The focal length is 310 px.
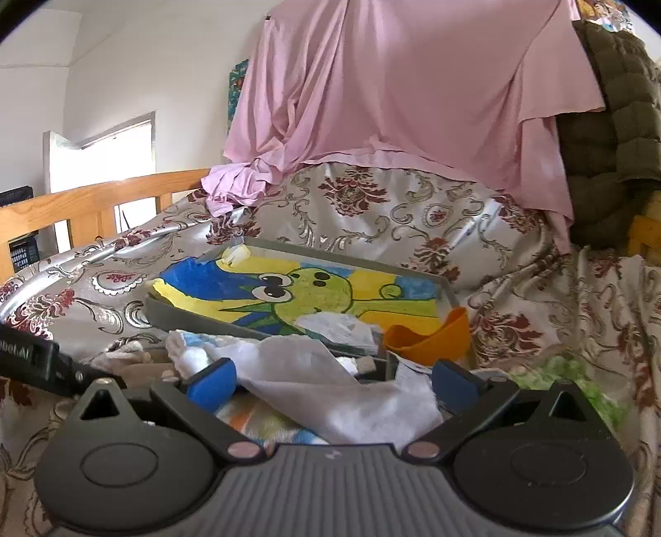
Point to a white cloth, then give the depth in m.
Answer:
[331,371], 0.180 m

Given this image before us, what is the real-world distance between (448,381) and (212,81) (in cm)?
146.8

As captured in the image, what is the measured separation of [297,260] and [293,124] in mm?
676

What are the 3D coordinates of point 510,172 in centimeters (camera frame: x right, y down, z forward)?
(51.4, -33.7, 74.6)

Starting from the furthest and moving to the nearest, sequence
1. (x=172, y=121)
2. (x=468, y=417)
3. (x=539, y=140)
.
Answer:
(x=172, y=121)
(x=539, y=140)
(x=468, y=417)

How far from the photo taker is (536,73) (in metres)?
0.54

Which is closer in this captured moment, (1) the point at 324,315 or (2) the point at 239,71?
(1) the point at 324,315

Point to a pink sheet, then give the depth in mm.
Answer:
[412, 82], 817 mm

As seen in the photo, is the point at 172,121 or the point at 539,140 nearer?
the point at 539,140

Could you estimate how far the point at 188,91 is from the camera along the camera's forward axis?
1.10 meters

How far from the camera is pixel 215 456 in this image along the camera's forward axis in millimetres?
55

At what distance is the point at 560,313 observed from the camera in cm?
39.0

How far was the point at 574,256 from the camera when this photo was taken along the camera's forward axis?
1.687ft

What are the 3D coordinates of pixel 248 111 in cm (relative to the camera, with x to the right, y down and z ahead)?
(-32.7, -66.6, 98.8)

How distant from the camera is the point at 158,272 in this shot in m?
0.36

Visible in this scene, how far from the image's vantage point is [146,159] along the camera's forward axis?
1.28m

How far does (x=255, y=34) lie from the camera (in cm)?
94.1

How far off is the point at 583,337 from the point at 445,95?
2.814 feet

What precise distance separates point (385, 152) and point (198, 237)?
19.96 inches
